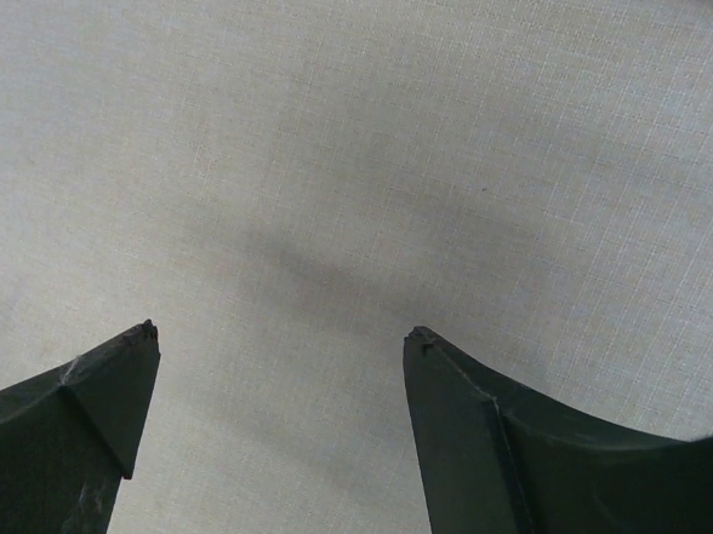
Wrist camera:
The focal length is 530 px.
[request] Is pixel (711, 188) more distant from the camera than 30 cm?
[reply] No.
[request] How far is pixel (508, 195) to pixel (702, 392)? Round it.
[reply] 9 cm.
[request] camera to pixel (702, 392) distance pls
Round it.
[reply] 17 cm.
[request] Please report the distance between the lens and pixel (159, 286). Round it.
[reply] 22 cm.
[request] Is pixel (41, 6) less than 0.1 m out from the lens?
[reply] No.
